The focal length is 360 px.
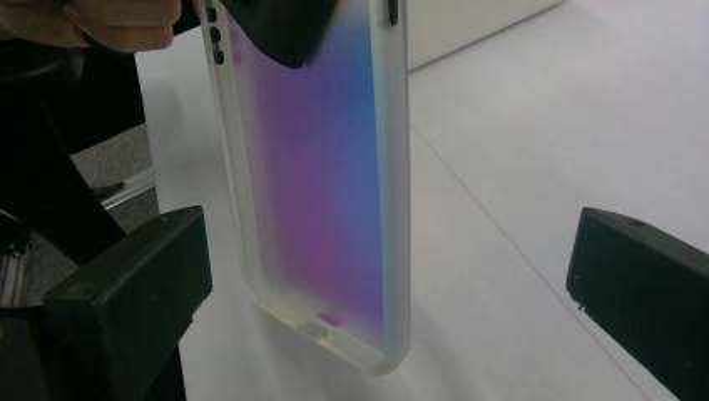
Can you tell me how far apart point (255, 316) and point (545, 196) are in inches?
7.46

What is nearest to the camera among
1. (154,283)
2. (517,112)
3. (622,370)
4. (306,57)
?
(154,283)

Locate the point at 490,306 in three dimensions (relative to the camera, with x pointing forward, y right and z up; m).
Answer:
(0.192, 0.072, -0.057)

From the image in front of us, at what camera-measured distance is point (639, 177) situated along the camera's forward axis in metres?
0.21

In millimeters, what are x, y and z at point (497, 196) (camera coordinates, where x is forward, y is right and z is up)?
(226, 89, 2)

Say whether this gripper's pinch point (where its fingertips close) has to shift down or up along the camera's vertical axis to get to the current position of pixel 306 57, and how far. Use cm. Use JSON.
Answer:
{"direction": "up", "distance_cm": 4.7}

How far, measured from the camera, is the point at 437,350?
0.610 feet

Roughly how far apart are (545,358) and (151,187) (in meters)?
1.35

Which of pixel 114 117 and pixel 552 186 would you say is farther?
pixel 114 117

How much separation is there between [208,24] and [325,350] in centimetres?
16.4

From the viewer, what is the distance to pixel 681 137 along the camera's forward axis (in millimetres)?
222

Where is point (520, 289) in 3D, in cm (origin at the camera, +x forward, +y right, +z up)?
(19.3, 8.9, -4.8)

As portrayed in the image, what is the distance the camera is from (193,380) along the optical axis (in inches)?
8.01

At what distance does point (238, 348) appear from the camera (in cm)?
20.8

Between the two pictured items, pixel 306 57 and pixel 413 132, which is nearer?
pixel 306 57

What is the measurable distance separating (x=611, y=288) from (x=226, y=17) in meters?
0.13

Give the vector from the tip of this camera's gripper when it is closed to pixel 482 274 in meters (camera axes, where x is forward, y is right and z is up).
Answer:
(0.089, 0.063, -0.035)

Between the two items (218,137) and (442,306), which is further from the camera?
(218,137)

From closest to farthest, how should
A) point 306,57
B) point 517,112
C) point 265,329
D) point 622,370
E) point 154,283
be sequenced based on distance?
point 154,283, point 306,57, point 622,370, point 265,329, point 517,112

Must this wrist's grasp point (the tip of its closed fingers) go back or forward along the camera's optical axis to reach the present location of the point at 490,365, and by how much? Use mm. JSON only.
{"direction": "forward", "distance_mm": 65}

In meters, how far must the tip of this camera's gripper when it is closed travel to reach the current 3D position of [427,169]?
0.14

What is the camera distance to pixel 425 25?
268 mm

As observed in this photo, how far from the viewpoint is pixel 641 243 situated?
0.227ft

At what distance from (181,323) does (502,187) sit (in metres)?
0.20

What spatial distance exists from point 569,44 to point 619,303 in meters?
0.28

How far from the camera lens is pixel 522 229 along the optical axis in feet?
0.69

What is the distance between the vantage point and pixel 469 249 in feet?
0.69
